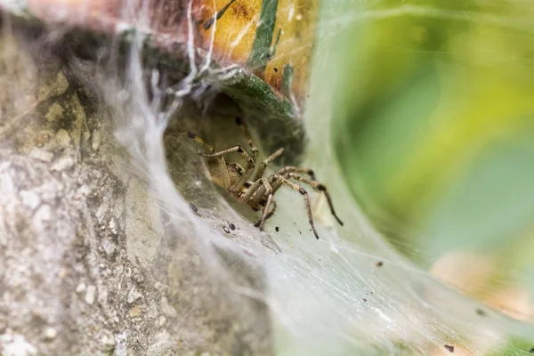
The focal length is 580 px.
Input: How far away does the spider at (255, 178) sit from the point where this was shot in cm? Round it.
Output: about 11 centimeters
